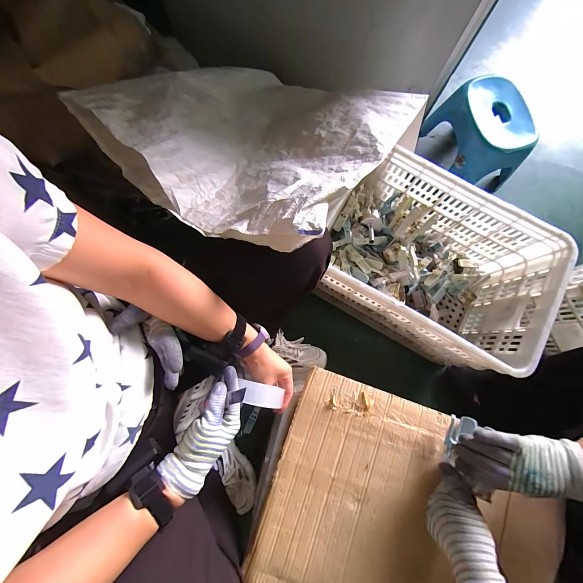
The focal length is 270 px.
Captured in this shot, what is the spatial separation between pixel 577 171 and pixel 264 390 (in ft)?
4.42

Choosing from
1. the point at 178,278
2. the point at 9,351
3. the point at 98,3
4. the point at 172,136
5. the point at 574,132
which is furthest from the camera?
the point at 574,132

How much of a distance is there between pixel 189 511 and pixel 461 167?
1082 millimetres

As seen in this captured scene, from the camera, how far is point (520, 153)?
2.568 feet

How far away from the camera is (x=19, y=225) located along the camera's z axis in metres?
0.20

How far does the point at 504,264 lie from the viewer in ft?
2.59

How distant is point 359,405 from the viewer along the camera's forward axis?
1.691ft

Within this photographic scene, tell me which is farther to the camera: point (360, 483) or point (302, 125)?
point (302, 125)

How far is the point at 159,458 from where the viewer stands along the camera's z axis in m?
0.39

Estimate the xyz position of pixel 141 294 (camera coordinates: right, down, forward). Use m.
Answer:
(-0.188, 0.004, 0.342)

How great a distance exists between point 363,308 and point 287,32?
741 millimetres

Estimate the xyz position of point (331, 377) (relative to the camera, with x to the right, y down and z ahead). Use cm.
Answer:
(7.7, 16.3, 52.1)

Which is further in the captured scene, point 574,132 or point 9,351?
point 574,132

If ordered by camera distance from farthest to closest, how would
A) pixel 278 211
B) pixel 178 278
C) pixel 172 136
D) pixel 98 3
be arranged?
pixel 98 3
pixel 172 136
pixel 278 211
pixel 178 278

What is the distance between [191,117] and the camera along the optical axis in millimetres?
527

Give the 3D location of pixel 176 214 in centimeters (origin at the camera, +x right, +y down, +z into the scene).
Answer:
(-20.0, -13.3, 47.4)

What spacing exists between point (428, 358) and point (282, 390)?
554 millimetres

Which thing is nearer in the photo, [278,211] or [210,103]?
[278,211]

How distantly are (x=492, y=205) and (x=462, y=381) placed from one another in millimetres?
484

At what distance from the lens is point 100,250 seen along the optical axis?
11.17 inches

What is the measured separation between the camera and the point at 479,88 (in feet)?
2.54

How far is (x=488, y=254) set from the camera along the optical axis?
0.78 metres

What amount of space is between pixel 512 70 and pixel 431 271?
900 mm
